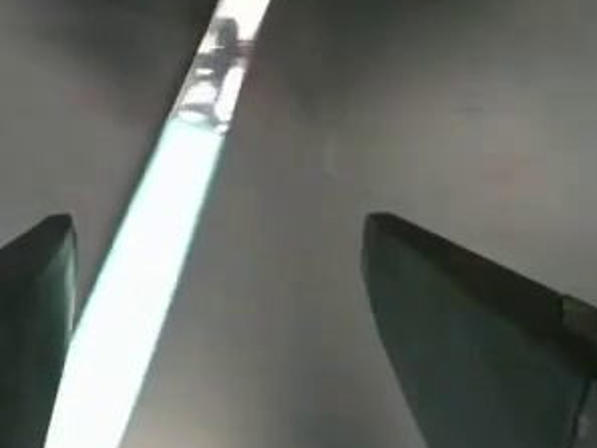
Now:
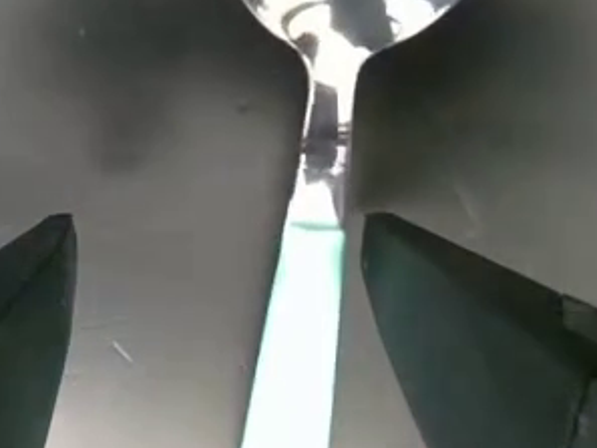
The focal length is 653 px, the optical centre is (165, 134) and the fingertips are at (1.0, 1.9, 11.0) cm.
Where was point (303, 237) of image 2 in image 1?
[184, 134]
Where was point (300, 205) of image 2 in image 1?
[188, 104]
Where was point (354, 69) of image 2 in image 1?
out of view
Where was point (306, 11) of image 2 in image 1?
out of view
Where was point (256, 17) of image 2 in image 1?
out of view
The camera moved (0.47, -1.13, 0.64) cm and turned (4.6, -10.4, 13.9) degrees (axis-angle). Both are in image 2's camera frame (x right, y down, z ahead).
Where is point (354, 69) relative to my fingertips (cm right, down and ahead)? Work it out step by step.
Same point in image 1: out of view, so can't triangulate
Depth ≈ 10.4 cm
Right of the camera = (x - centre x) * depth / focal length = (354 - 165) * 10.4 / 653 = 3.0 cm
Down from the camera = (y - centre y) * depth / focal length = (69 - 134) * 10.4 / 653 = -1.0 cm
From the fingertips = (right, down, depth) - fingertips = (3.0, -1.0, 10.4) - (1.0, 1.9, 11.0) = (2.0, -2.9, -0.6) cm
Between the fingers? no
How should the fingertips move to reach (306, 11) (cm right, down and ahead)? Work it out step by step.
Same point in image 1: out of view, so can't triangulate
Depth ≈ 9.9 cm
Right of the camera = (x - centre x) * depth / focal length = (306 - 165) * 9.9 / 653 = 2.1 cm
Down from the camera = (y - centre y) * depth / focal length = (11 - 134) * 9.9 / 653 = -1.9 cm
From the fingertips = (right, down, depth) - fingertips = (2.1, -1.9, 9.9) - (1.0, 1.9, 11.0) = (1.1, -3.8, -1.1) cm
Between the fingers? no
